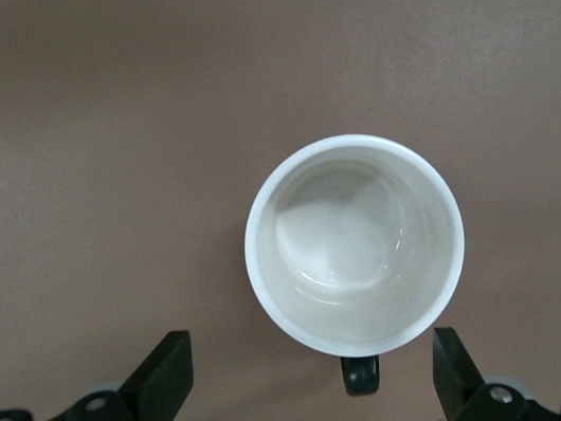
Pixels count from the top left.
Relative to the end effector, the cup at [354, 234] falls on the right.
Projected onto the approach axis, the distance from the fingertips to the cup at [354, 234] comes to 9 cm.
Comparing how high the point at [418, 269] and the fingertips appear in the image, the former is higher.
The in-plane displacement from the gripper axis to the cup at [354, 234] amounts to 2 cm right and 2 cm up.
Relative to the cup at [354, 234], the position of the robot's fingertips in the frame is lower.
